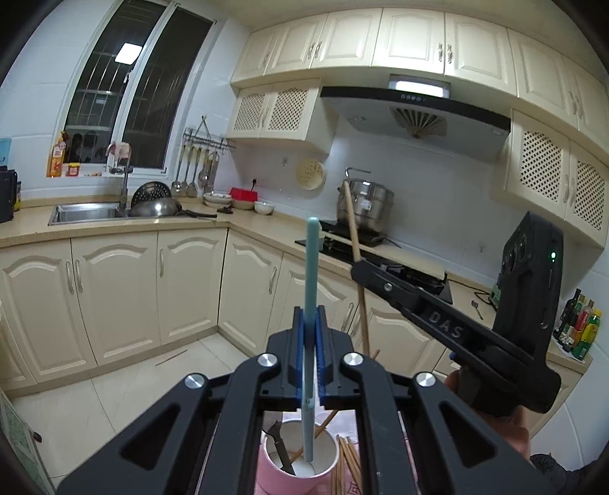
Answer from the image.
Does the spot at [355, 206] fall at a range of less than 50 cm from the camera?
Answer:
no
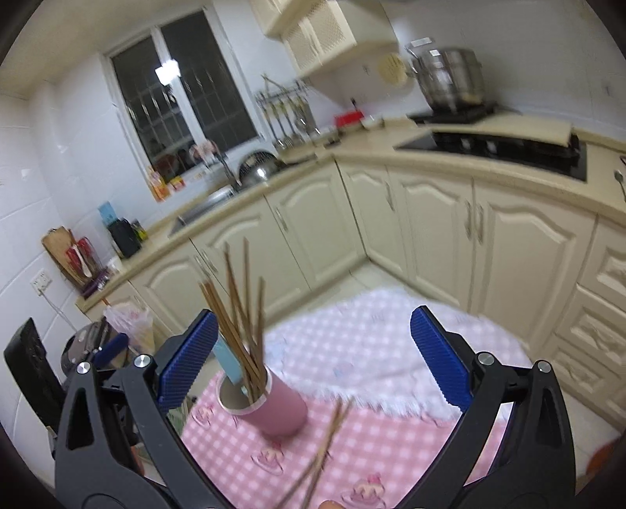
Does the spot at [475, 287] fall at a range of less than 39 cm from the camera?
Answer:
no
